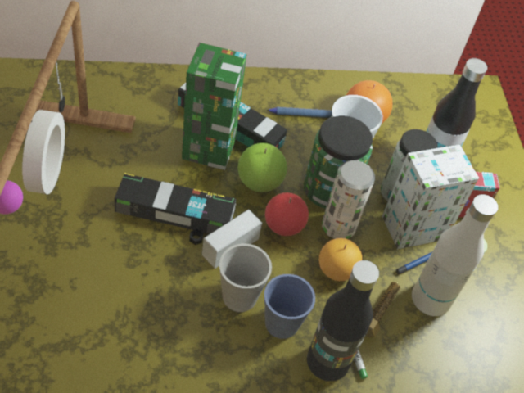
Which is farther away in this picture, point <133, 127> or the bolt at pixel <382, 308>? Answer: Point <133, 127>
how much deeper in the frame is point <353, 173> than the bottle at pixel <343, 325> Answer: 16.3 centimeters
Where along the depth axis is point <481, 66>, counting from the camera? Answer: 112.0 centimeters
So is the box at pixel <428, 195> further from the camera than 300 centimeters, would you say? (yes/no) Answer: No
For this image, is the cup at pixel <287, 303> less than 200 centimeters away from the camera? (yes/no) Answer: Yes
Estimate the distance from the camera to point <417, 349>. Answer: 109.6 centimeters
distance camera point <196, 195> Answer: 116.8 centimeters
